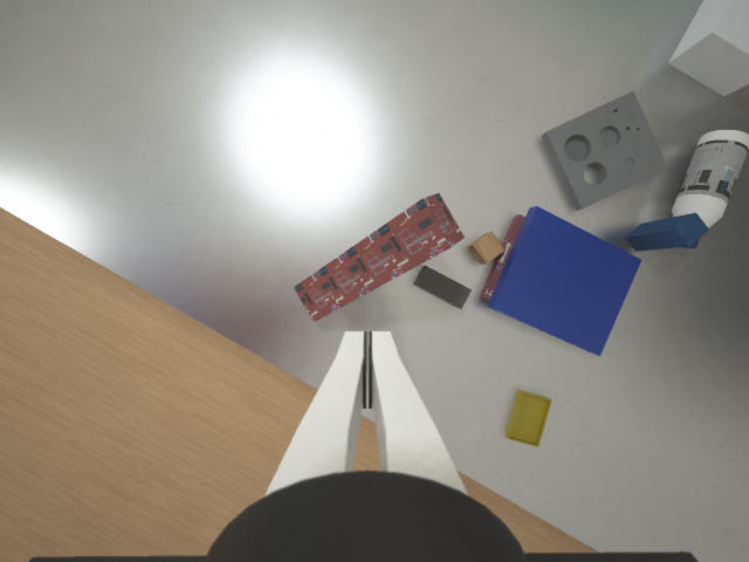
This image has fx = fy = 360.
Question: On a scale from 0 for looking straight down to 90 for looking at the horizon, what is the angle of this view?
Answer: 1°

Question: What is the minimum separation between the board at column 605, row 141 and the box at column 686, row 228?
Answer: 0.060 m

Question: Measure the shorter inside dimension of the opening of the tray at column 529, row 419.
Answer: 0.045 m

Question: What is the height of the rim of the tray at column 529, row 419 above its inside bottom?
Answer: 0.008 m

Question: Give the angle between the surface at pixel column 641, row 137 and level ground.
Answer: 0°

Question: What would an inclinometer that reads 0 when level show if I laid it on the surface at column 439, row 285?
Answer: 0°

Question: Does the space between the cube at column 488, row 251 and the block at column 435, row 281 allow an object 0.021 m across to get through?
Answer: yes

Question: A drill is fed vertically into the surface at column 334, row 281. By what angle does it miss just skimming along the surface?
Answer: 51°

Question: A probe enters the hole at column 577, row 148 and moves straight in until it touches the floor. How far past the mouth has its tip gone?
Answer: 0.011 m

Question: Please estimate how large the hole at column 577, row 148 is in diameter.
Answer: 0.040 m

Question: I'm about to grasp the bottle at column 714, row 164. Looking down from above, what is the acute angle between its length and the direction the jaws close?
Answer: 69°

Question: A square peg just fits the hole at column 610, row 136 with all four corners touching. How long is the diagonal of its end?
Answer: 0.032 m

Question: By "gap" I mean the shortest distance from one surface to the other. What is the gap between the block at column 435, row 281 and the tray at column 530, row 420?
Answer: 0.157 m

